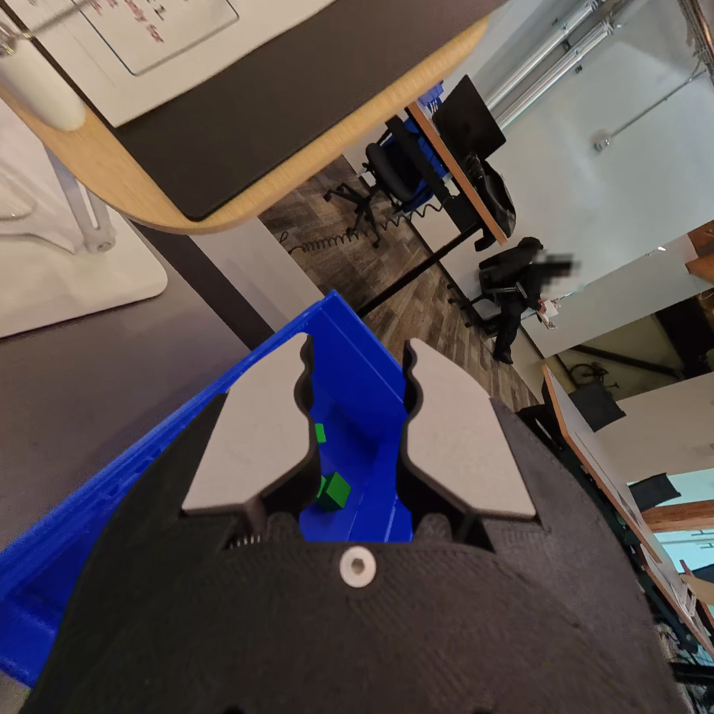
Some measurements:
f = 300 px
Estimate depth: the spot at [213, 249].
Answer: 36 centimetres
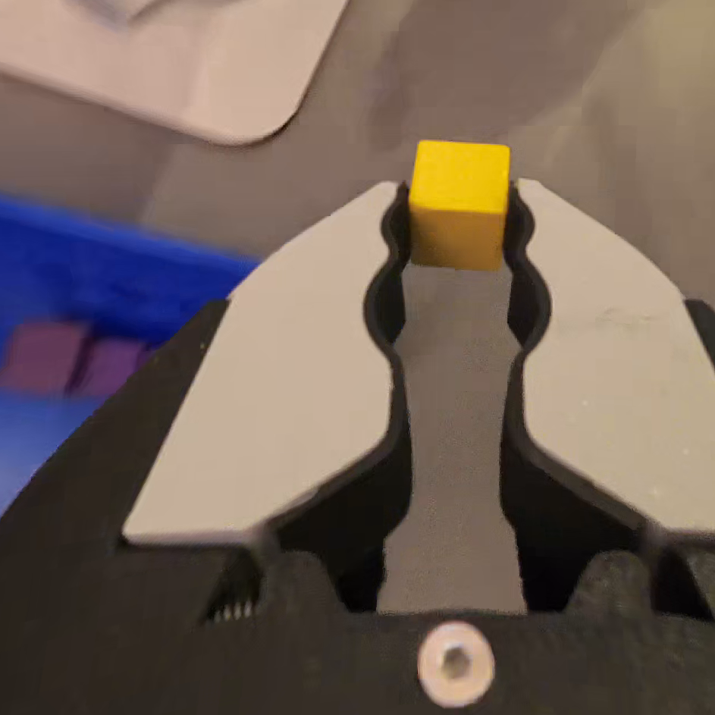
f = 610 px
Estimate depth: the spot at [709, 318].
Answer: 8 centimetres
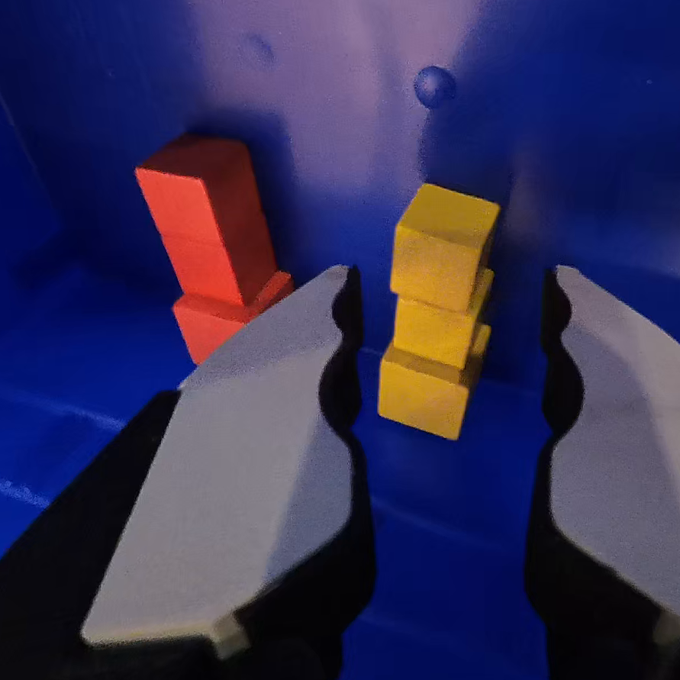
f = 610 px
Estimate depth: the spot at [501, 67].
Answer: 12 centimetres
